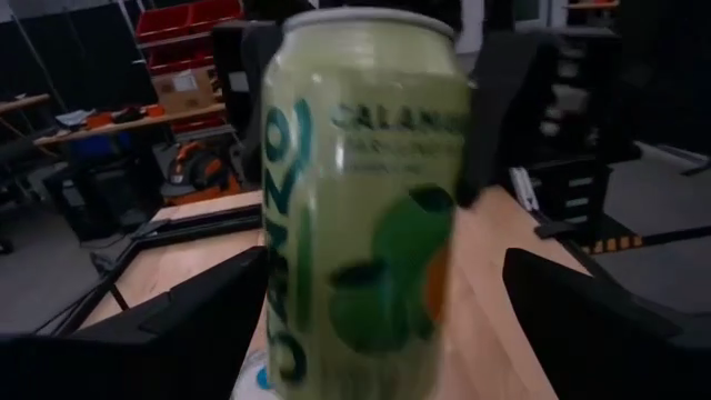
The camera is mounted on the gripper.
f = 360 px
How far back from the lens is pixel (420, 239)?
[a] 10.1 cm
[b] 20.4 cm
a

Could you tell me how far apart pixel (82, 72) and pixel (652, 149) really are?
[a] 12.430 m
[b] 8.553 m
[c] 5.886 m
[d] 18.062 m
c

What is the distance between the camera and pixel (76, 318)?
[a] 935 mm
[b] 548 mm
b

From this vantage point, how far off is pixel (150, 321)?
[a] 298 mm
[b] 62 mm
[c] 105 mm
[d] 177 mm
b

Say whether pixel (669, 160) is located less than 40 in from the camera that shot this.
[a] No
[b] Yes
a

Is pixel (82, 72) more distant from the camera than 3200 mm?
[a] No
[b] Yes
b

